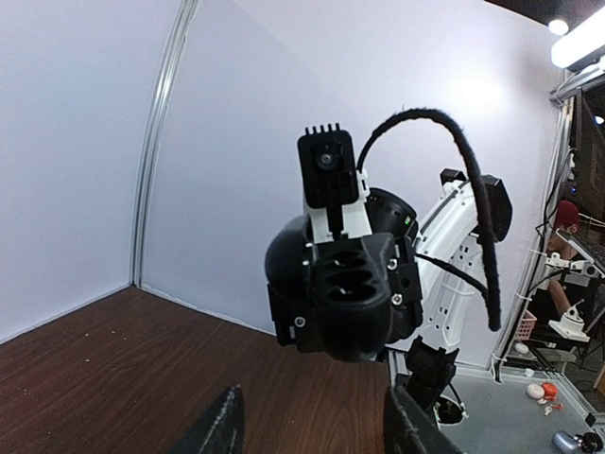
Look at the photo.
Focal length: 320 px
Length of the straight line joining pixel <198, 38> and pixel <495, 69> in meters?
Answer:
0.778 m
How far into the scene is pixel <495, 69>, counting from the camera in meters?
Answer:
0.606 m
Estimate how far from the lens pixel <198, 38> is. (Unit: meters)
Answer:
0.726 m
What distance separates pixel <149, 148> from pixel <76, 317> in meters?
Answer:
0.473 m
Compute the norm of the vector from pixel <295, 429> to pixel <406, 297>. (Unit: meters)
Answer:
0.358 m
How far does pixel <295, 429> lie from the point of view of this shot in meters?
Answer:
0.432 m
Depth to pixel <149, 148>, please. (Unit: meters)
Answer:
0.767 m
